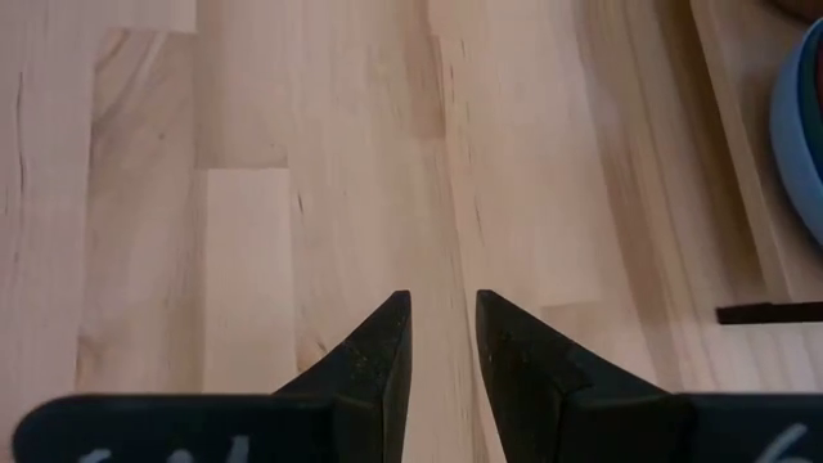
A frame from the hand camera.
side-to-side offset of the round dark teal matte plate at (810, 103) from fingertips
=> 20.5 cm to the right
Forward distance along the gripper's pointing direction, fingertips to the blue plate at (795, 165)?
=> 13.4 cm
For alignment with the blue plate at (795, 165), what lateral step should the arm take?
=> 20.4 cm to the right
I need the approach-axis distance from the fingertips to the round dark teal matte plate at (810, 103).
=> 13.8 cm
My camera shows the round dark teal matte plate at (810, 103); should I move up or down in this frame to point straight at it?
=> up
